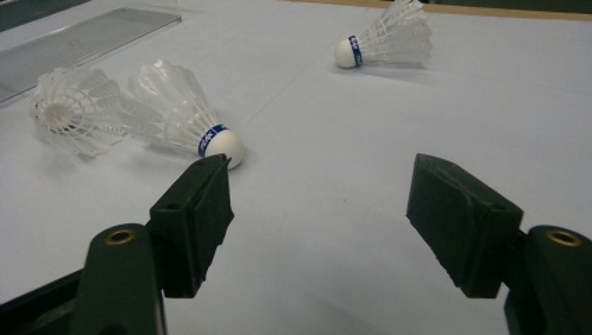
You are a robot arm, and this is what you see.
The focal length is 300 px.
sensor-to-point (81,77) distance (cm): 20.7
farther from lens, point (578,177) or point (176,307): point (578,177)
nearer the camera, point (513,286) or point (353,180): point (513,286)
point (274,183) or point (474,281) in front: point (474,281)
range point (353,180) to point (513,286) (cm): 12.1
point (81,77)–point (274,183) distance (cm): 15.3
